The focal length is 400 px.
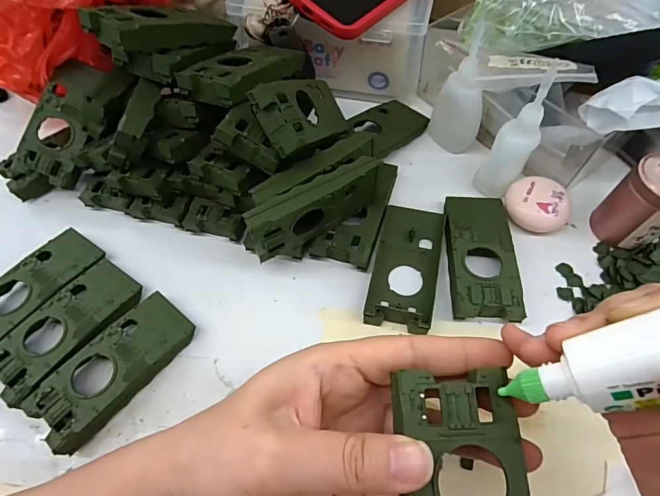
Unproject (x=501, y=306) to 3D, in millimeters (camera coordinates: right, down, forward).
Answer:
(116, 40, 271)

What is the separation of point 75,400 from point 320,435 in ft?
0.63

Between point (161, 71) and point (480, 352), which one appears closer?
point (480, 352)

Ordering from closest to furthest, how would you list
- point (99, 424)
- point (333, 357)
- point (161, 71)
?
1. point (333, 357)
2. point (99, 424)
3. point (161, 71)

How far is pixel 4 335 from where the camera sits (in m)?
0.28

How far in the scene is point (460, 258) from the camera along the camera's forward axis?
0.29 m

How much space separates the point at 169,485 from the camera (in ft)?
0.53

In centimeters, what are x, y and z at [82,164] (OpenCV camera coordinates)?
(-20.5, -6.9, 33.1)

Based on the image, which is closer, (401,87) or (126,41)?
(126,41)

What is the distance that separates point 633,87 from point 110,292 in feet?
1.27

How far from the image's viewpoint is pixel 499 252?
29.3 cm

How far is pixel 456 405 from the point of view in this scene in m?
0.15

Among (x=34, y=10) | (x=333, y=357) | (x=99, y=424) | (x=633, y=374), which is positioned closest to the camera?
(x=633, y=374)

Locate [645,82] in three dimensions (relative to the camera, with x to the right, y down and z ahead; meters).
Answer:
(0.208, -0.109, 0.263)

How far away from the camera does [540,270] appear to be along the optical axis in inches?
12.01

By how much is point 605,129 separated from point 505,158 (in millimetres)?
66

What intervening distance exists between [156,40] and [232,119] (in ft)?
0.27

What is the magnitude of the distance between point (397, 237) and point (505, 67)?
0.481 ft

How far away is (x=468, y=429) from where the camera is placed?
0.15 m

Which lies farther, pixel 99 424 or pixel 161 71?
pixel 161 71

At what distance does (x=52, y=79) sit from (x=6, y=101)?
153mm

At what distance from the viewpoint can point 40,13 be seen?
31.3cm

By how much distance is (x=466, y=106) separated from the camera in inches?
12.81
